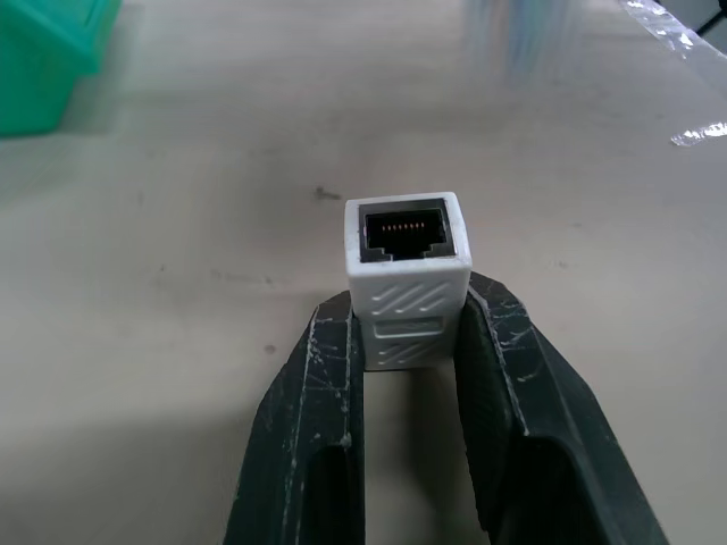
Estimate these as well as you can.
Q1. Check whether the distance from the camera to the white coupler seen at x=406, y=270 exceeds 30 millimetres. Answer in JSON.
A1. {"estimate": true}

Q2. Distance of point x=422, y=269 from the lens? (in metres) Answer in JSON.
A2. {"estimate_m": 0.073}

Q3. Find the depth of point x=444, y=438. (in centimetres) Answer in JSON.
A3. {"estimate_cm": 8.2}

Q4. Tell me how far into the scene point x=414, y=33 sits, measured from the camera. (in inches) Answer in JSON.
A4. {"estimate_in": 7.6}

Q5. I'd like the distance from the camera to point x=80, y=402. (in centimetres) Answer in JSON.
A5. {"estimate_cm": 8.8}

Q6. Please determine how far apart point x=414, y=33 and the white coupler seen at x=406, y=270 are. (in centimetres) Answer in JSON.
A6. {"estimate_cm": 16.1}

